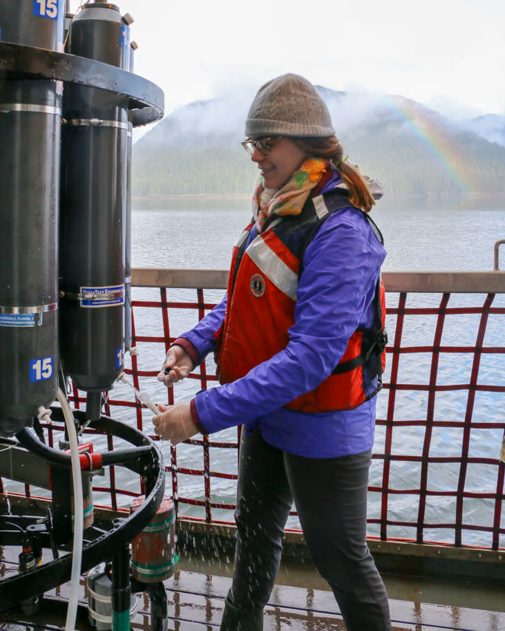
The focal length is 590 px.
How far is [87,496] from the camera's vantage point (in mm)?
1523

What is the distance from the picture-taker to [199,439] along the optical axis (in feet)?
8.81

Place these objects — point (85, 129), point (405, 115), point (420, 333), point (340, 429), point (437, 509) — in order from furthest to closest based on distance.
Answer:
point (405, 115)
point (437, 509)
point (420, 333)
point (340, 429)
point (85, 129)

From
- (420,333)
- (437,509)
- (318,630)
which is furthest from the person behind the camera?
(437,509)

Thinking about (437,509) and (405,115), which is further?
(405,115)

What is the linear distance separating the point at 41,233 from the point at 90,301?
7.2 inches

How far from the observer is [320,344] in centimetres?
118

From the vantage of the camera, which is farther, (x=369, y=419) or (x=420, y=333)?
(x=420, y=333)

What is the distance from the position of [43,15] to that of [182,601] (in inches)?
72.0

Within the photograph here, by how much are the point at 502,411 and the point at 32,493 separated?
2.24 meters

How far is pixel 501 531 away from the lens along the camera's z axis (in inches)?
85.8

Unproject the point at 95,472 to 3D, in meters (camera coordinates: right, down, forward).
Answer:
(-0.38, 0.38, 1.44)

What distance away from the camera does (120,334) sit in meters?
1.19

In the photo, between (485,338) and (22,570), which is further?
(485,338)

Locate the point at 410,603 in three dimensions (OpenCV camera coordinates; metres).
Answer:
(0.54, 0.99, 2.02)

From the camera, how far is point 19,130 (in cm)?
95

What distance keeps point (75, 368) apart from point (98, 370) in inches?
1.7

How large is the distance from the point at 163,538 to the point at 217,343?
51 centimetres

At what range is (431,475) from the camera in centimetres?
368

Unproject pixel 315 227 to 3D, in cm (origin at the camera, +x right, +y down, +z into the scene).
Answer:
(13, -19, 124)

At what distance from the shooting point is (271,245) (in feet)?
4.21

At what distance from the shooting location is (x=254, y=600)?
5.04 feet

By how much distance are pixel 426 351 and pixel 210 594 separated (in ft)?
3.87
